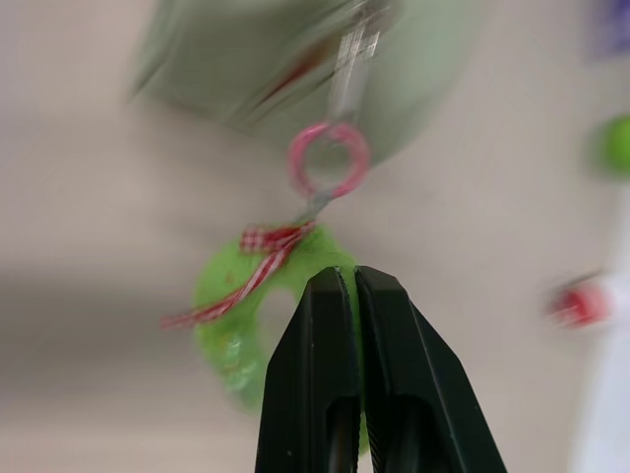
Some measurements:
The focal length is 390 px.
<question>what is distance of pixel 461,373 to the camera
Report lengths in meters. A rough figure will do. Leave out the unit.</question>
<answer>0.07</answer>
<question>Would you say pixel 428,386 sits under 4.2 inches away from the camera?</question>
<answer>Yep.</answer>
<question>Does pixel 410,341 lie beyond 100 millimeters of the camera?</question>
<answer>Nope.</answer>
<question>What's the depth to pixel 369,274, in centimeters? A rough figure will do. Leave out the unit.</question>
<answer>9</answer>
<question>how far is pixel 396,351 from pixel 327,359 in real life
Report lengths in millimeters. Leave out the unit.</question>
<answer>12</answer>
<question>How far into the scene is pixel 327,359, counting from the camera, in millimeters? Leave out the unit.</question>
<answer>65</answer>
